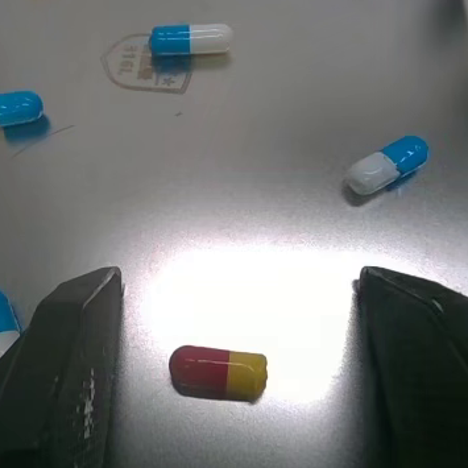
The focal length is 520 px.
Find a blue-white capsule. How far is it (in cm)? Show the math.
Location: (402, 157)
Opposite edges: (349, 185), (426, 144)
Span in pixels = √((426 - 349)² + (185 - 144)²) = 87 px
Actual span ≈ 1.9 cm
Distance from the camera = focal length × actual span / span in pixels = 520 × 1.9 / 87 = 11.4 cm
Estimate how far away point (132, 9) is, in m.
0.14
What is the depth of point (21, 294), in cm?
10.6
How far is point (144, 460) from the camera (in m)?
0.09
